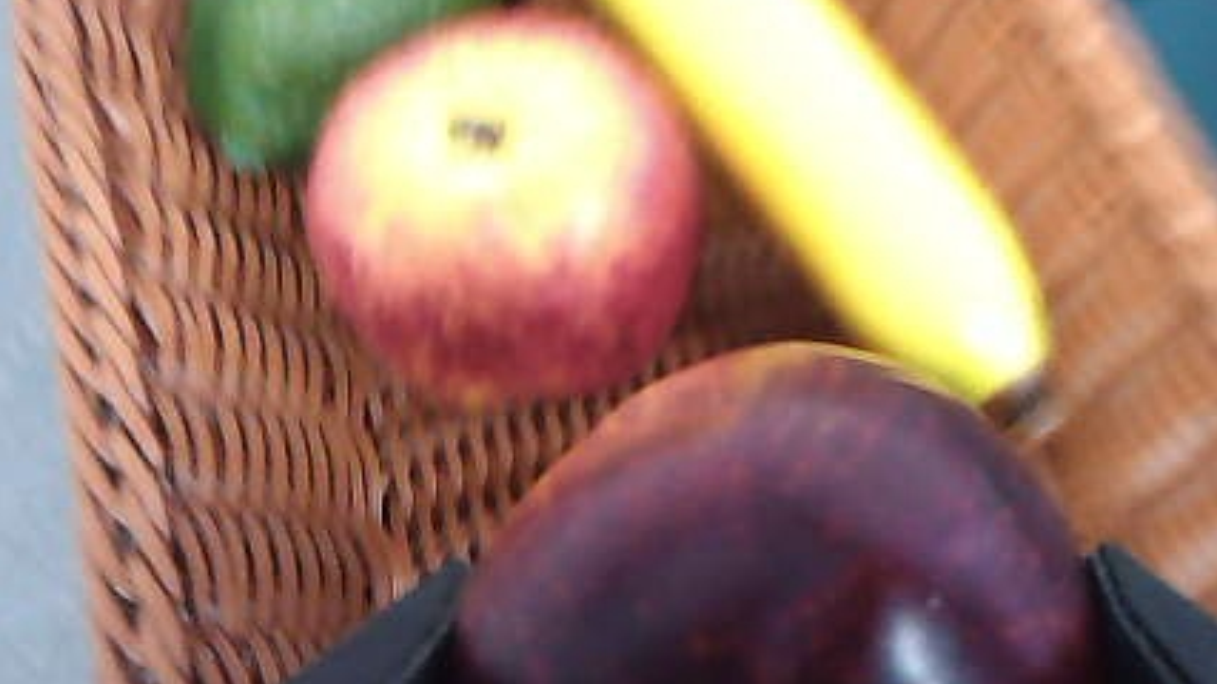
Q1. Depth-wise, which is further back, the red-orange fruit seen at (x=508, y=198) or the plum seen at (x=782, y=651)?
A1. It's the red-orange fruit.

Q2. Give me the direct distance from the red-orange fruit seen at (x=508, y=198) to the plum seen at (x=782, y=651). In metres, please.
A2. It's about 0.139 m.

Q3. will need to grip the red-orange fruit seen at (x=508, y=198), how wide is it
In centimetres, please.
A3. Probably around 6.7 cm.

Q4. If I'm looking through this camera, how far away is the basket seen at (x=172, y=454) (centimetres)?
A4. The camera is 21.4 cm from the basket seen at (x=172, y=454).

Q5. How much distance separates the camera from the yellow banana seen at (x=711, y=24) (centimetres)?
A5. Looks like 25.4 cm.

